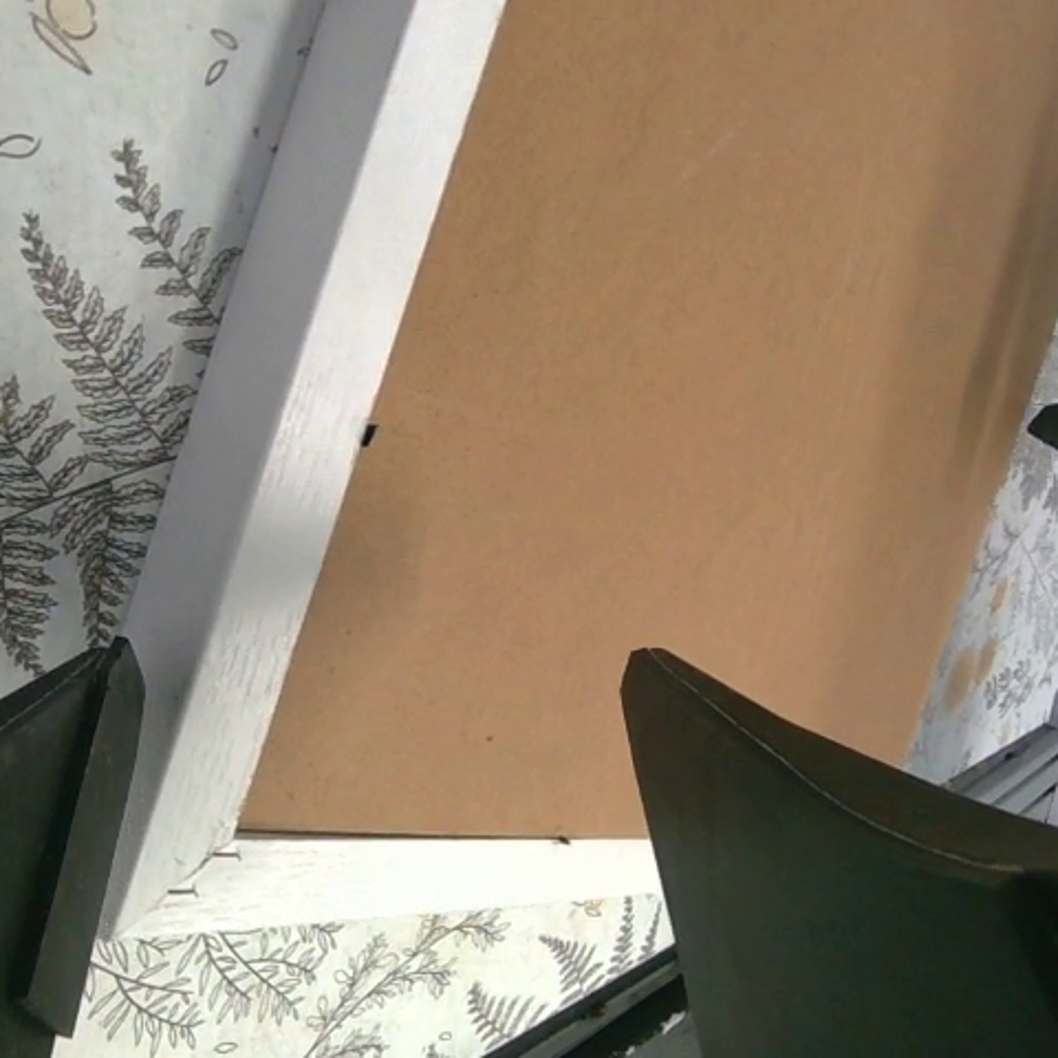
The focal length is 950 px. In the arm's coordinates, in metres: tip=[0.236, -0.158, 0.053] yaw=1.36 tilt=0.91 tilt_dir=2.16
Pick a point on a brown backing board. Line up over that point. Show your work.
Brown backing board: pixel (776, 186)
Where the gripper would land: (305, 625)
Error right in the picture ≈ 0.135 m
Error up in the picture ≈ 0.079 m
Picture right, in the arm's axes = (cos(yaw), sin(yaw)) = (cos(1.36), sin(1.36)) = (0.209, 0.978)
Picture up, in the arm's axes = (-sin(yaw), cos(yaw)) = (-0.978, 0.209)
Move = error right · picture right + error up · picture up = 0.135 · (0.209, 0.978) + 0.079 · (-0.978, 0.209) = (-0.049, 0.149) m
Goal = tip + move = (0.236, -0.158) + (-0.049, 0.149) = (0.187, -0.009) m
Distance to move = √((-0.049)² + 0.149²) = 0.157 m
Already lined up (within 0.02 m)? 0.157 ≥ 0.02, so no
